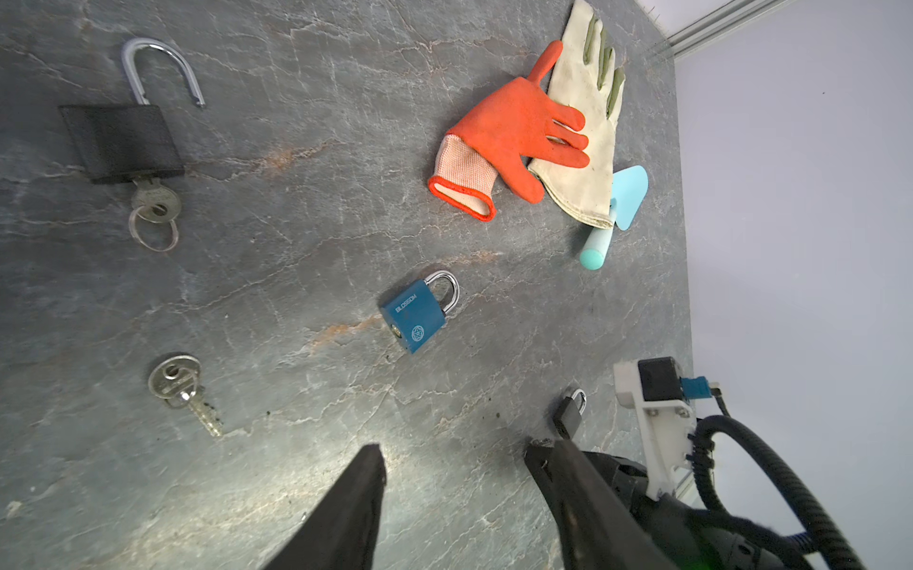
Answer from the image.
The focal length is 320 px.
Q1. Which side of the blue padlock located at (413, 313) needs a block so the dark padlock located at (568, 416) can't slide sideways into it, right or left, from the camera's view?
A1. right

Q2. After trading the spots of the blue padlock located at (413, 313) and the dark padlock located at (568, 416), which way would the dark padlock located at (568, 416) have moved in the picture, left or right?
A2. left

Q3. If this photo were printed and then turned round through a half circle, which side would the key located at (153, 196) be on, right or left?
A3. right

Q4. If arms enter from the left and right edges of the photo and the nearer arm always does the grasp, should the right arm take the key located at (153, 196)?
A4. no

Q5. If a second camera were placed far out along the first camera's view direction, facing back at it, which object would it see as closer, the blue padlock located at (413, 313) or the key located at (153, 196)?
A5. the blue padlock

